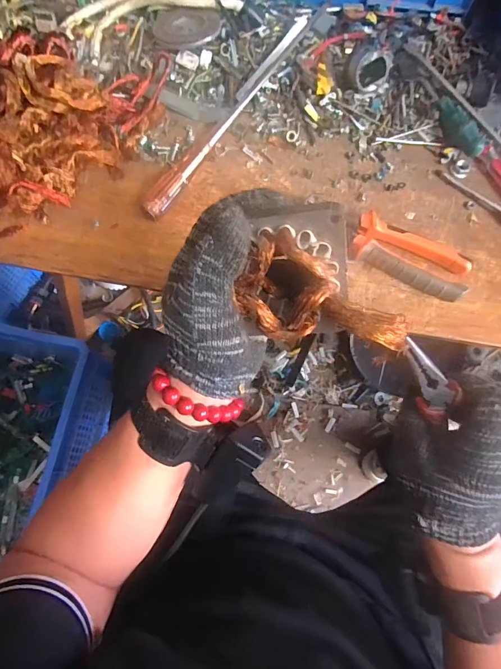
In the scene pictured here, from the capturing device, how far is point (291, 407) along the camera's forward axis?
105.4 centimetres

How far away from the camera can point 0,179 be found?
1.336 ft

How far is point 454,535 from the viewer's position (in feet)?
0.900

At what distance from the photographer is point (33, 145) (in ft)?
1.368

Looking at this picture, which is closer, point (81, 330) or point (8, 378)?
point (8, 378)

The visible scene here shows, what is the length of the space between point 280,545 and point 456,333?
0.292 metres

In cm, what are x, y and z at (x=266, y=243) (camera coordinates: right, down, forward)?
(0.9, -5.3, 21.7)

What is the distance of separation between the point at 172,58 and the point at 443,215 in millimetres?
398

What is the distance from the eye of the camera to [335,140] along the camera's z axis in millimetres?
474

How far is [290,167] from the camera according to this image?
466 mm

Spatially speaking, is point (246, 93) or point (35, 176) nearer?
point (35, 176)

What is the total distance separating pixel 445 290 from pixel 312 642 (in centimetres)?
33.8

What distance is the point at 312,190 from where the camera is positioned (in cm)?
45.8

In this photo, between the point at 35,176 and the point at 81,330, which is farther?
the point at 81,330

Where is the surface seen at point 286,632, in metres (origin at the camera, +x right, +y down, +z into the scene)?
(0.026, 0.217, 0.274)

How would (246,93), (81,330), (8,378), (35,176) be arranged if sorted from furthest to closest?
(81,330)
(8,378)
(246,93)
(35,176)

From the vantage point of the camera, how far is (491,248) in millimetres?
433

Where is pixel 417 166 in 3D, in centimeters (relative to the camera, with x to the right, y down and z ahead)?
(20.6, -20.7, 46.4)

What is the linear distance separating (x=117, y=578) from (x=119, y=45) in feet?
2.084

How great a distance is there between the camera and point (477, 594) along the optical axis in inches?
10.82

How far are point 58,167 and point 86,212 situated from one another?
0.059m

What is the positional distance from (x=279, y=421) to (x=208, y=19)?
859mm

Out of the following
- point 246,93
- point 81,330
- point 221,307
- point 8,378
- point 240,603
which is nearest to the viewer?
point 221,307
